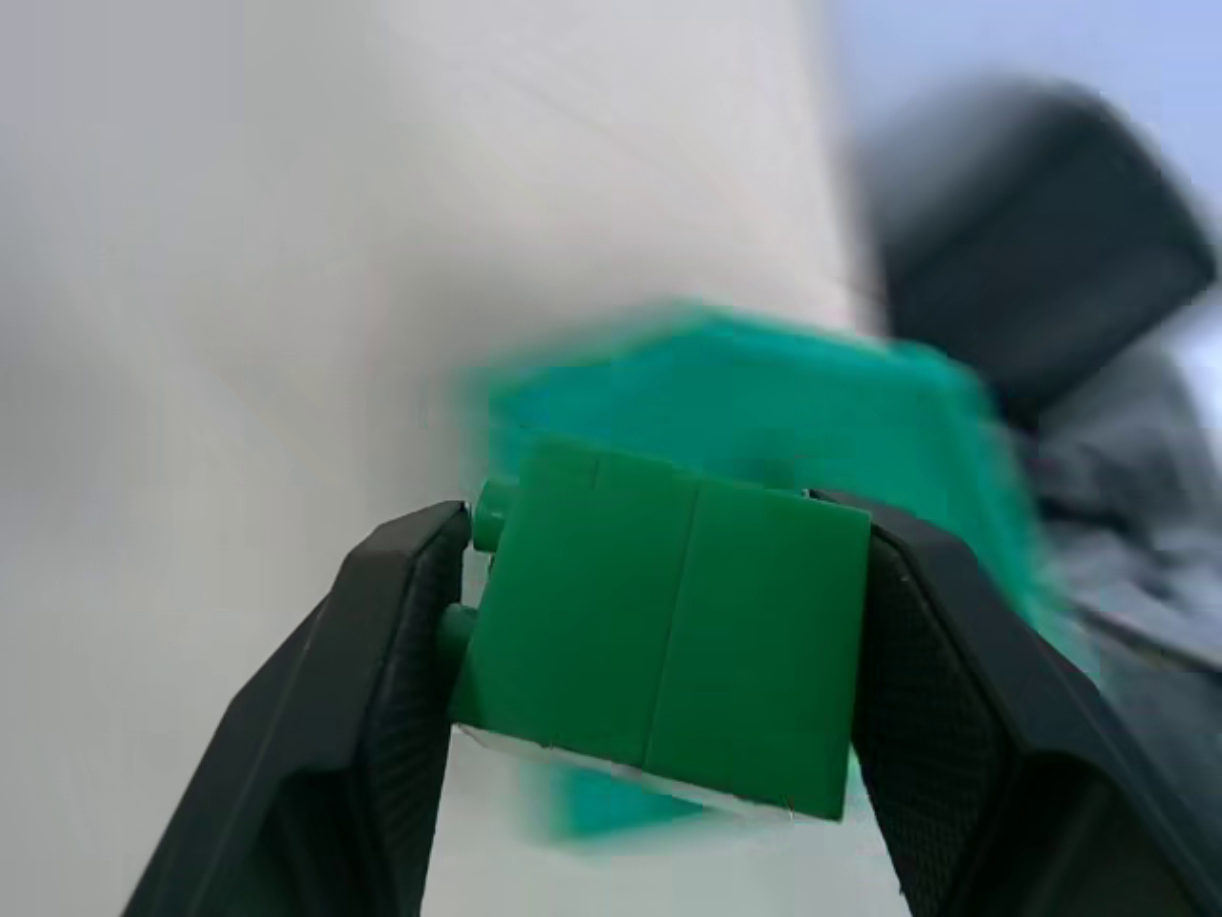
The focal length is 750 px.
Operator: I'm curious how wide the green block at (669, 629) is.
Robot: 3.9 centimeters
